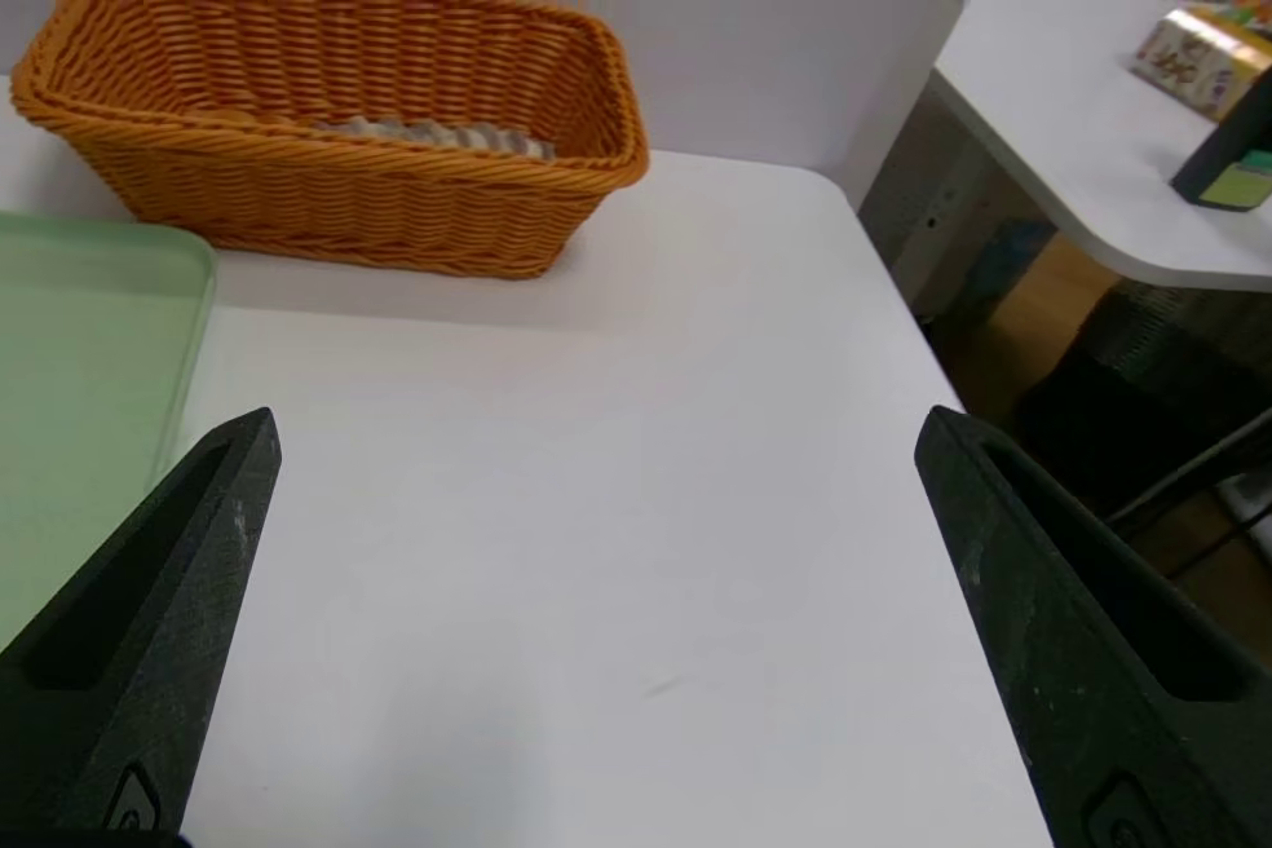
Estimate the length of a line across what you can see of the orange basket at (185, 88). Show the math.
Real size ≈ 26.5 cm
Edge pixels: (65, 138), (644, 138)
Size in pixels = 644 − 65 = 579 px
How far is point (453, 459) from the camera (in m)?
0.376
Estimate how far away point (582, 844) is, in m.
0.279
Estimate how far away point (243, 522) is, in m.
0.108
